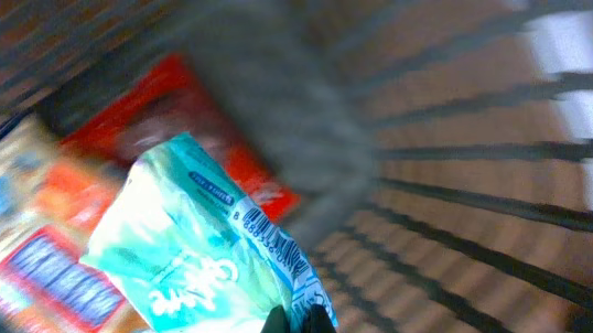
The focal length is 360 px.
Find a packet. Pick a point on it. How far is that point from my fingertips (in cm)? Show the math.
Where the fingertips would meet: at (298, 326), depth: about 9.5 cm
Packet: at (30, 197), depth: about 25.9 cm
Ahead = object depth - fingertip depth = 25.9 - 9.5 = 16.4 cm
Right of the fingertips: about -19.8 cm
Down from the fingertips: about -3.5 cm
Straight-line distance = sqrt(ahead^2 + right^2 + down^2) = sqrt(16.4^2 + (-19.8)^2 + (-3.5)^2) = 25.9 cm
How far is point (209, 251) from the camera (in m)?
0.104
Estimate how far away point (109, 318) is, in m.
0.267
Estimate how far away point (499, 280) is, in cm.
19.7
